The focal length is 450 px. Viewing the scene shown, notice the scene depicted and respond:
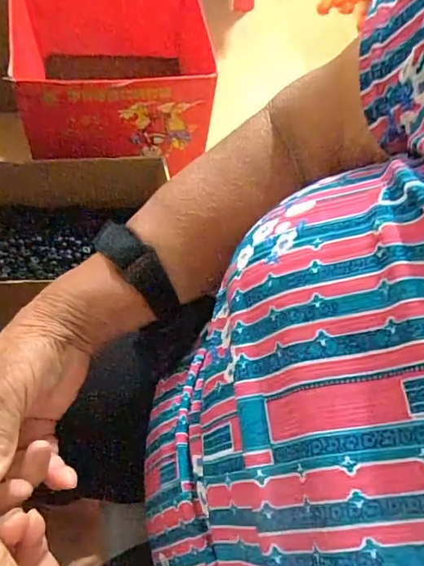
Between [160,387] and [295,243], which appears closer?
[295,243]

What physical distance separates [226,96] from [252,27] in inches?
8.98

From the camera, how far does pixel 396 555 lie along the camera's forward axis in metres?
0.148

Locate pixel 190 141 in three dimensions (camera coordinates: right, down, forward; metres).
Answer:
(-0.046, -0.273, 0.926)

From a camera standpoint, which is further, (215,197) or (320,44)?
(320,44)

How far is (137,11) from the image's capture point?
111.8 cm

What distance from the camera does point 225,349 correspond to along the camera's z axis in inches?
9.89

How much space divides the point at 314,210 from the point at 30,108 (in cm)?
71.7

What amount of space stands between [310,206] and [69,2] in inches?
40.48

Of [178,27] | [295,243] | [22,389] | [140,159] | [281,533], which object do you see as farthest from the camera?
[178,27]

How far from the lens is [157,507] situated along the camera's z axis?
290 millimetres

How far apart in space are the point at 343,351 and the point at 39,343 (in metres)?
0.175

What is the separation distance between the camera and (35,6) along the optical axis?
98.1cm

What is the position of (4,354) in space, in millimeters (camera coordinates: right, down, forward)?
(-119, 42, 249)

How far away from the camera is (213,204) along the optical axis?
0.297m

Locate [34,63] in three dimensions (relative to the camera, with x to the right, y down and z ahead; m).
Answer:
(-0.413, -0.499, 1.073)

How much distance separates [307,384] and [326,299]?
0.035 meters

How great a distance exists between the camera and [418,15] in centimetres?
20.6

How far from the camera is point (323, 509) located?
6.42 inches

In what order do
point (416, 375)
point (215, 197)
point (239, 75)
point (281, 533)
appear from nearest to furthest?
point (416, 375), point (281, 533), point (215, 197), point (239, 75)

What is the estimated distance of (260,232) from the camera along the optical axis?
238 mm

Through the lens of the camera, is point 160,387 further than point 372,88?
Yes

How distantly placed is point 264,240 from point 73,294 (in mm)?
125
